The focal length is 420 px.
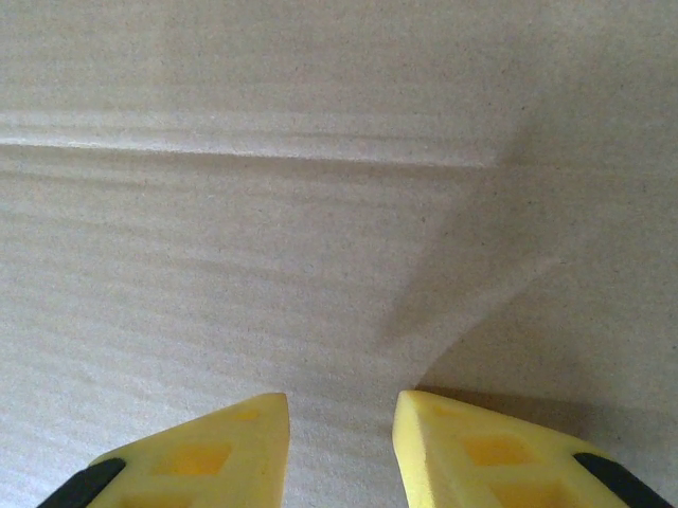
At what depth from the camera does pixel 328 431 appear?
10.0 cm

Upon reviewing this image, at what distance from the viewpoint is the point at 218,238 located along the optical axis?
103mm

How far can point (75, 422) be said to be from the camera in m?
0.129

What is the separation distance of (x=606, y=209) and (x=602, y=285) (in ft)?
0.047

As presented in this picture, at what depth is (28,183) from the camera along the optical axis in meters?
0.122

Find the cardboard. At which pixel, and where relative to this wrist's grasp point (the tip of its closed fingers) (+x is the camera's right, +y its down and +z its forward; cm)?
(318, 212), offset (-0.7, -4.5, 0.1)

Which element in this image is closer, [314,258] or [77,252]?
[314,258]

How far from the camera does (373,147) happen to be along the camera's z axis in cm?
8.8

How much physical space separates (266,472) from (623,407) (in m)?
0.069

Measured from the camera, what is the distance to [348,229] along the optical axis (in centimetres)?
9.2

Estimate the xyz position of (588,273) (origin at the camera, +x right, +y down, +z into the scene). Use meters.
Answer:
(0.047, 0.004, 0.078)

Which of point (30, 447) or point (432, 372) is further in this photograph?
point (30, 447)

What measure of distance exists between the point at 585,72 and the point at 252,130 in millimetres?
69

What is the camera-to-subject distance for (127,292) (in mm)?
115

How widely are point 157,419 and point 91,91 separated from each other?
0.305 feet

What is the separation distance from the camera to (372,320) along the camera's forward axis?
0.093 m

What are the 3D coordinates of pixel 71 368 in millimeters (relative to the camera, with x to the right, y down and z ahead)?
(-84, 36, 126)
